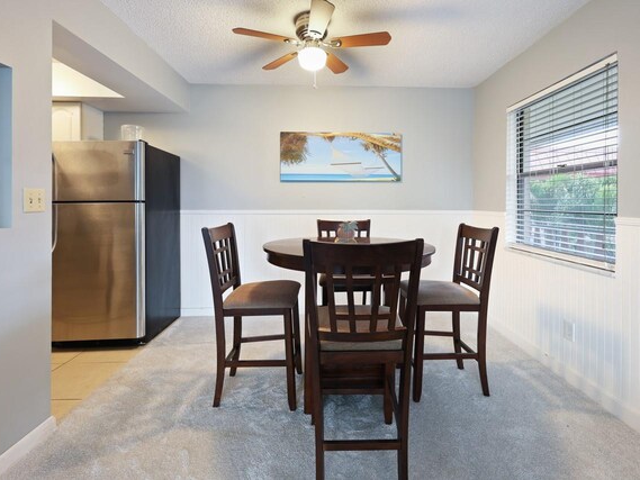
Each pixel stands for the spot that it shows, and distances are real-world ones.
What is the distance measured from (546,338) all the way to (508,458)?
50.1 inches

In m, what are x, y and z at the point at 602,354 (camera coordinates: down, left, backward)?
(0.64, -1.58, -2.06)

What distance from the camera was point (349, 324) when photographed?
5.07 feet

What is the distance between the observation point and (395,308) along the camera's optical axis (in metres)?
1.48

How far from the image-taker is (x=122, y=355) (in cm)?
287

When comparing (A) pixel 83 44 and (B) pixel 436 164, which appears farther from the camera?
(B) pixel 436 164

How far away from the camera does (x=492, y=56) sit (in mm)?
3012

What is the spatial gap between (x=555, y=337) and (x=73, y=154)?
3.65 meters

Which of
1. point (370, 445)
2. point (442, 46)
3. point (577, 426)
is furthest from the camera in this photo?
point (442, 46)

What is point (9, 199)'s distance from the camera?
1634 millimetres

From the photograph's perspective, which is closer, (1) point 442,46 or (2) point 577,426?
(2) point 577,426

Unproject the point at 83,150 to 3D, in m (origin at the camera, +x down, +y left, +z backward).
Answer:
(-0.67, 1.75, -2.89)

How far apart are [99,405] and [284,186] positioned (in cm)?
241

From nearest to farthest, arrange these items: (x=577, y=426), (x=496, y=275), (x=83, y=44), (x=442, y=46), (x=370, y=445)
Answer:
(x=370, y=445), (x=577, y=426), (x=83, y=44), (x=442, y=46), (x=496, y=275)

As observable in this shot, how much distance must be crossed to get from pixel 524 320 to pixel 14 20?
347 cm

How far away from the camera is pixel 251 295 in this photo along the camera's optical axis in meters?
2.12

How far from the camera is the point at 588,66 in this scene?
2183mm

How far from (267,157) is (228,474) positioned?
291 cm

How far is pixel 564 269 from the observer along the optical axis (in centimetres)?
239

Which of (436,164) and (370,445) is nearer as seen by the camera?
(370,445)

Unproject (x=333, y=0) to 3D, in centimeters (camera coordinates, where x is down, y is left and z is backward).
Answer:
(-143, -8, -226)

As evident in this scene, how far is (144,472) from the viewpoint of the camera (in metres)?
1.57

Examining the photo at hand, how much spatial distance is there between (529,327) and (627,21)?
78.8 inches
